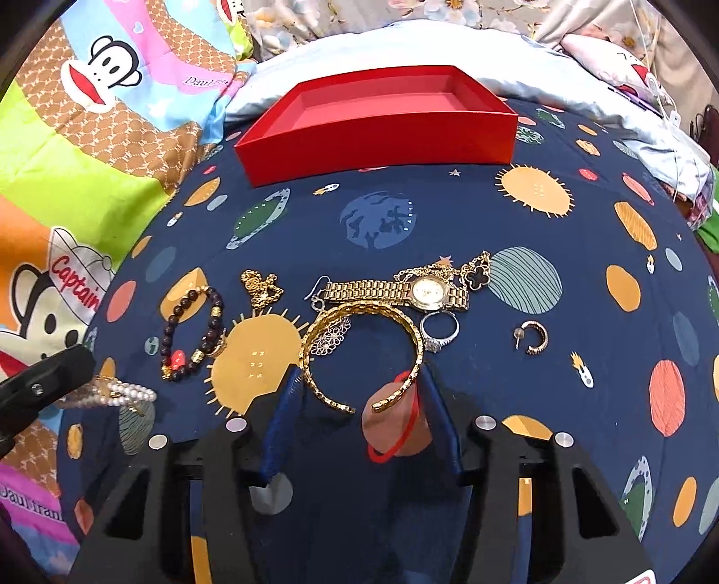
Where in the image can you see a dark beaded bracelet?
(193, 333)

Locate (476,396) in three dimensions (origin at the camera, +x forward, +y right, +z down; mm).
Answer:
(115, 53, 43)

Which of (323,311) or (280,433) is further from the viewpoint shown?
(323,311)

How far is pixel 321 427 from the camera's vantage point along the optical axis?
0.120 metres

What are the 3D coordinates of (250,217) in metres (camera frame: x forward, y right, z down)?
(0.213, -0.092, -0.071)

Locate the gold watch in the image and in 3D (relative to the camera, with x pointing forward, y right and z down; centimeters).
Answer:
[405,292], at (14.8, 2.4, -0.5)

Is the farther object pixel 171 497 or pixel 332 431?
pixel 332 431

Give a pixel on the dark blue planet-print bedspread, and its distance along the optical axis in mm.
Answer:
(382, 216), 183 mm

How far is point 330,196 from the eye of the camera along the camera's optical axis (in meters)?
0.205

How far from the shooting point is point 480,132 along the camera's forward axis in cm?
17.5

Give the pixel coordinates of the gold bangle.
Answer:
[360, 355]

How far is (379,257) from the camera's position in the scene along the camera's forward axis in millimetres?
166

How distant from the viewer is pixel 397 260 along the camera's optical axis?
0.163 meters

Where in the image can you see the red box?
(378, 112)

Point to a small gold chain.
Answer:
(261, 288)

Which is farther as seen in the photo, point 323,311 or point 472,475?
point 323,311

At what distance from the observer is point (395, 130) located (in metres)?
0.185

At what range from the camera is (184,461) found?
60mm

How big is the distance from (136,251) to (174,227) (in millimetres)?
63

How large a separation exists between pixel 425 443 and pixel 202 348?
0.136 meters

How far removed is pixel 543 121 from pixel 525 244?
0.267 meters

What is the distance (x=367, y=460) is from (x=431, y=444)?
2.9 cm

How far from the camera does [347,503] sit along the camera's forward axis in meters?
0.099
